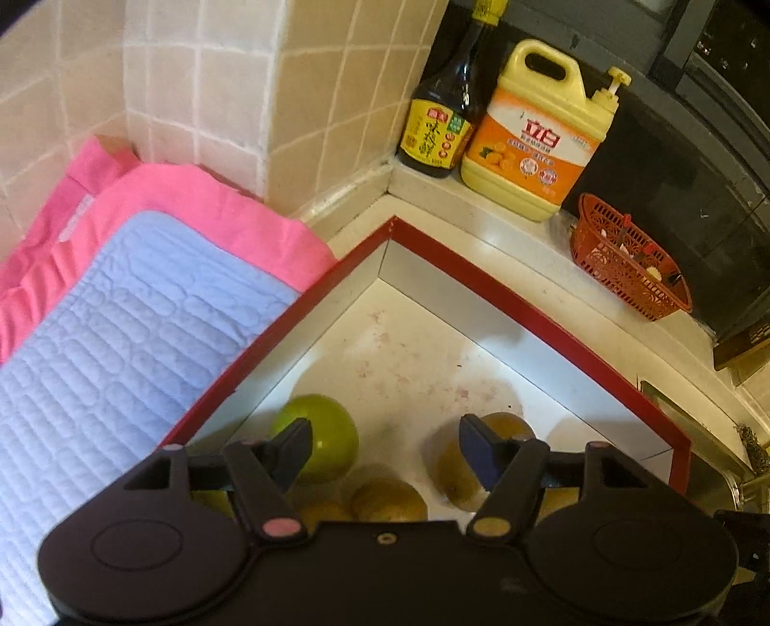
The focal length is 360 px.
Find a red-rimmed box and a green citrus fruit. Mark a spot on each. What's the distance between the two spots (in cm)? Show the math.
Red-rimmed box: at (463, 298), depth: about 25.8 cm
Green citrus fruit: at (335, 436), depth: about 18.1 cm
Gap across the image: about 11.5 cm
Depth gap = 25.8 - 18.1 = 7.7 cm
Total distance = sqrt(gap across the image^2 + depth gap^2) = sqrt(11.5^2 + 7.7^2) = 13.8 cm
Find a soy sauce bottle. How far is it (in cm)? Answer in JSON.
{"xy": [447, 107], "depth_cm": 35.4}
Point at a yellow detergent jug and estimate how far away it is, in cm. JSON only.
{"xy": [541, 131], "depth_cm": 34.1}
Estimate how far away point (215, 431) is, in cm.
17.8
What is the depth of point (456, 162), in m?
0.420
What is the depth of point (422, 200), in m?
0.453
